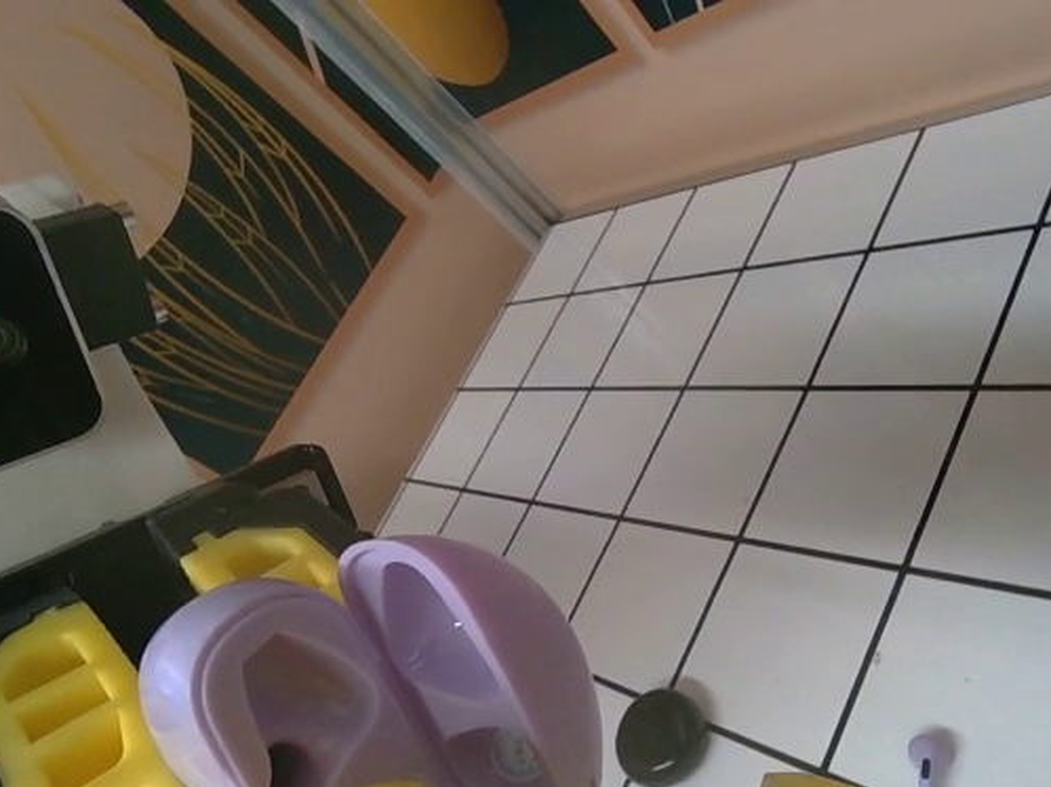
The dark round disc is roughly 4.7cm across.
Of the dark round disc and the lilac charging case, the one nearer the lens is the lilac charging case.
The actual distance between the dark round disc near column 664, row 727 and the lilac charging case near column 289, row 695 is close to 33.4cm.
